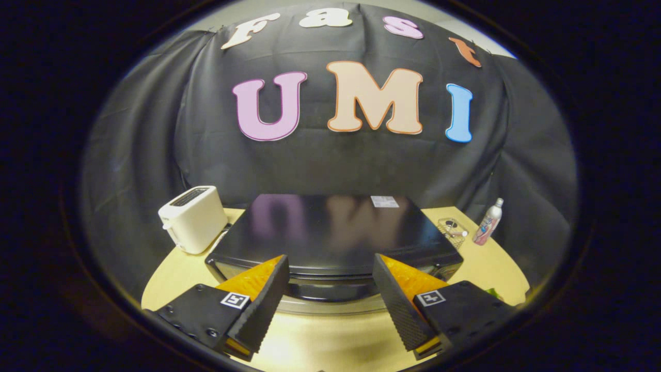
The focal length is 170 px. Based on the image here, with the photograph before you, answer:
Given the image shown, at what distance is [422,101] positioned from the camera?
49.1 cm

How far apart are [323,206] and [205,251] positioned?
0.41 meters

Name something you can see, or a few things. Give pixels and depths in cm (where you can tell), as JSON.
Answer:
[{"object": "white toaster", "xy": [193, 218], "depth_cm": 33.5}, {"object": "black toaster oven", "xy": [330, 233], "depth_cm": 22.4}, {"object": "pale round table", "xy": [170, 281]}, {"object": "wire basket", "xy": [452, 233]}]

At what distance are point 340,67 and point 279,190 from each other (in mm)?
597

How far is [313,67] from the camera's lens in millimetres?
437

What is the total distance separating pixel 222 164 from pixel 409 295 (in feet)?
2.56

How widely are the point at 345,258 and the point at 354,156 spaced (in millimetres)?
493

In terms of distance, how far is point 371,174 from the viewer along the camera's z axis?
638 millimetres

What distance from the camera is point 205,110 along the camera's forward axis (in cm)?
48.5

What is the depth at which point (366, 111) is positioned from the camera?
0.52m

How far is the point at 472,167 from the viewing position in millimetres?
605

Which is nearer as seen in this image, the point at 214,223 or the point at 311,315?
the point at 311,315

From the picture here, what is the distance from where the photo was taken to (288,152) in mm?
600

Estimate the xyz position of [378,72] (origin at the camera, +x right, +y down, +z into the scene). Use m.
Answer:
(0.155, -0.495, 0.439)

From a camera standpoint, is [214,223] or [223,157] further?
[223,157]

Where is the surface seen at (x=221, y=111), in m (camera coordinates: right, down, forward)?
(-0.469, -0.384, 0.503)

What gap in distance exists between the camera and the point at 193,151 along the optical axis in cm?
56.1

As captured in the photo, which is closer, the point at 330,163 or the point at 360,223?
the point at 360,223
